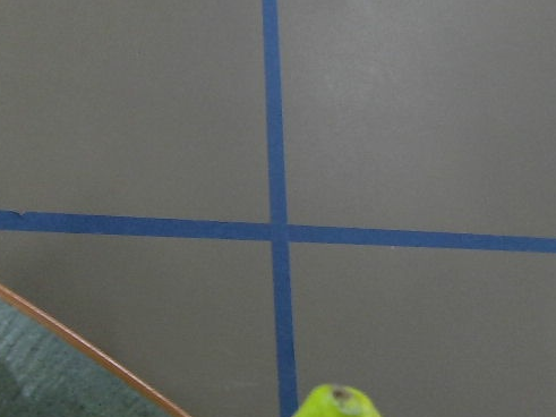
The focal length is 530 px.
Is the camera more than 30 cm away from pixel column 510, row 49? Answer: yes
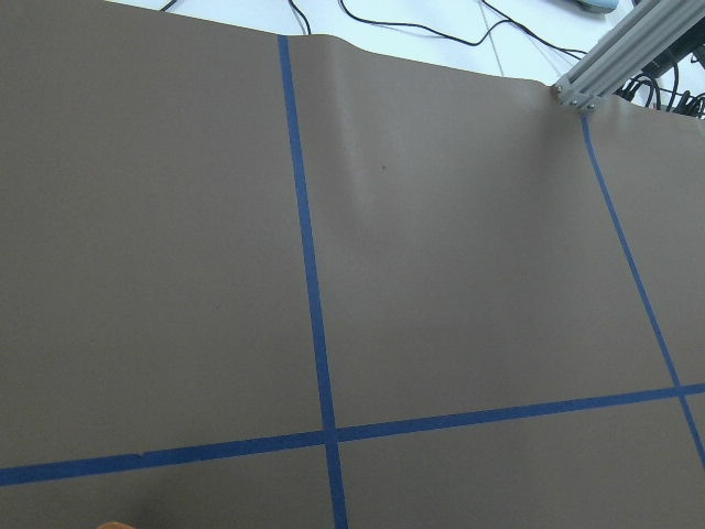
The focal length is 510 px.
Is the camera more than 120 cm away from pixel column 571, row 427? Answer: no
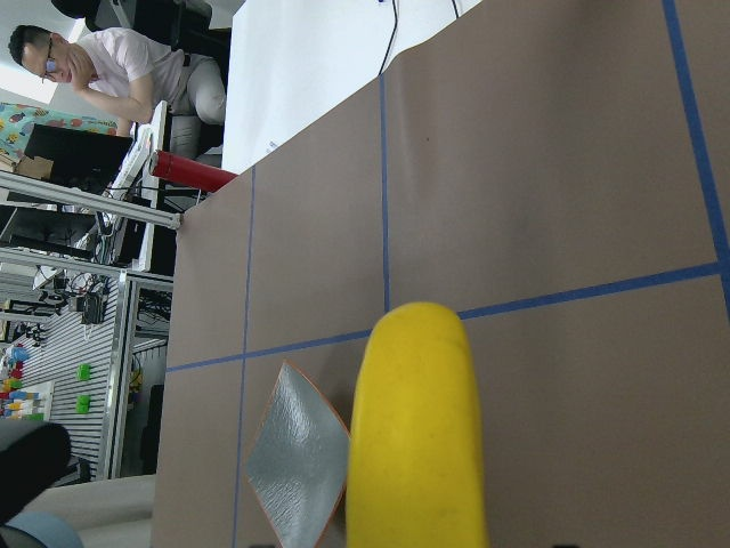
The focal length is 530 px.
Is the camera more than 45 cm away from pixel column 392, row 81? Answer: yes
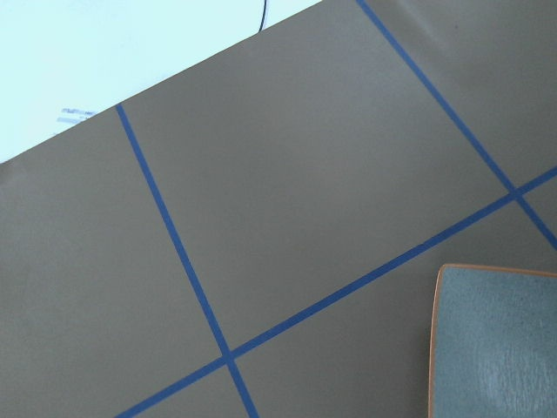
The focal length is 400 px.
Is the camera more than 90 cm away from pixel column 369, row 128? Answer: no
